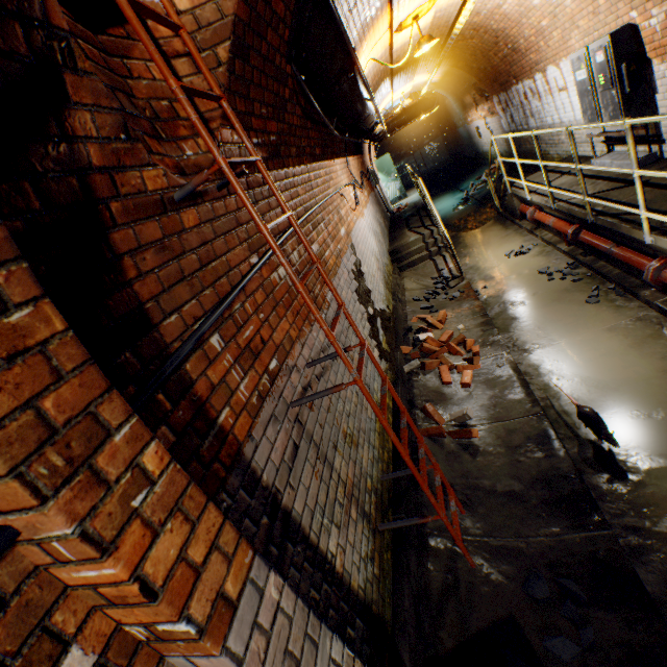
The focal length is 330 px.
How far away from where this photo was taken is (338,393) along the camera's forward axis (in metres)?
2.72

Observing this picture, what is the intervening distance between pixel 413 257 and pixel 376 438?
250 inches

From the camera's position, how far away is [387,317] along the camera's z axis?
5.46 meters

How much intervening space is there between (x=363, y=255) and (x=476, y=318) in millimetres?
2208

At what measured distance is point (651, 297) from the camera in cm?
408

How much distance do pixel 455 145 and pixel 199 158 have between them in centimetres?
2225

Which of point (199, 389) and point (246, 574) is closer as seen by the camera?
point (246, 574)

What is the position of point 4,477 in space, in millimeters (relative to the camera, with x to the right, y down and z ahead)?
(-608, 267, 617)

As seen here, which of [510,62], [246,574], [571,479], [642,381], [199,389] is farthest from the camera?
[510,62]

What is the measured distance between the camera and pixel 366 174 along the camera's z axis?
1041 centimetres

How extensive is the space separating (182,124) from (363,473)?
2547 millimetres

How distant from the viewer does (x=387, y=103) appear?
14172 mm

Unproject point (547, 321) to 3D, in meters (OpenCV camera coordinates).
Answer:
(3.13, -0.18, 4.88)

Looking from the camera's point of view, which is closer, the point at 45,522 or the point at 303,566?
the point at 45,522

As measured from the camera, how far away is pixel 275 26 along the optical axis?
2449 mm

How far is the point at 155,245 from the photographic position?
1379 mm

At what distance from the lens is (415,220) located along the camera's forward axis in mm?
10523

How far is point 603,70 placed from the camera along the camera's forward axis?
4930mm

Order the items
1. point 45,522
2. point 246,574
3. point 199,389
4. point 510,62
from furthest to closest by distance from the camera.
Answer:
point 510,62 > point 199,389 > point 246,574 > point 45,522

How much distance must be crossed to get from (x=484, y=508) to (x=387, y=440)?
995mm

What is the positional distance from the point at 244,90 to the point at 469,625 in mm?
3827

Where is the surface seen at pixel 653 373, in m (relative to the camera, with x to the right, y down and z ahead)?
(3.25, 0.41, 3.39)

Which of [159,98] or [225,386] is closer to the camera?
[225,386]
